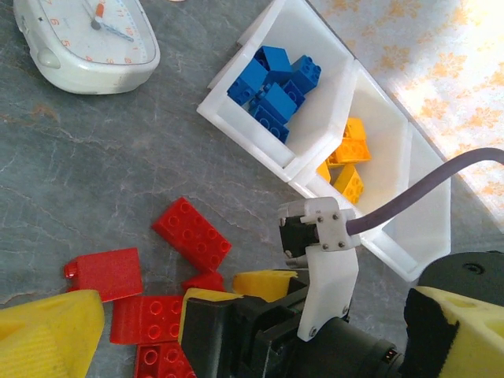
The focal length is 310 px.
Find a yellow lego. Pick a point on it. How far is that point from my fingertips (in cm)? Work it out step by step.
Where the fingertips would meet: at (252, 304), depth ≈ 9.4 cm
Yellow lego: at (349, 184), depth ≈ 38.0 cm
Ahead = object depth - fingertip depth = 38.0 - 9.4 = 28.6 cm
Right of the fingertips ≈ 12.3 cm
Down from the fingertips ≈ -4.1 cm
Distance = sqrt(ahead^2 + right^2 + down^2) = sqrt(28.6^2 + 12.3^2 + (-4.1)^2) = 31.4 cm
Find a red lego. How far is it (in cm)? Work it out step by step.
Position in the image: (111, 272)
Edge pixels: (99, 252), (107, 301)
Apparent size = sqrt((107 - 99)^2 + (301 - 252)^2) = 50 px
Physical size ≈ 3.1 cm
Depth = focal length * physical size / apparent size = 310 * 3.1 / 50 = 19.2 cm
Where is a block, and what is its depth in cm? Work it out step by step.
Position in the image: (144, 319)
Edge pixels: (146, 296), (146, 342)
Apparent size = 342 - 296 = 46 px
Physical size ≈ 3.1 cm
Depth = focal length * physical size / apparent size = 310 * 3.1 / 46 = 20.9 cm
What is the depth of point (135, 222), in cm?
25.2
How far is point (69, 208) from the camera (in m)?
0.23
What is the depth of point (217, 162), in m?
0.32
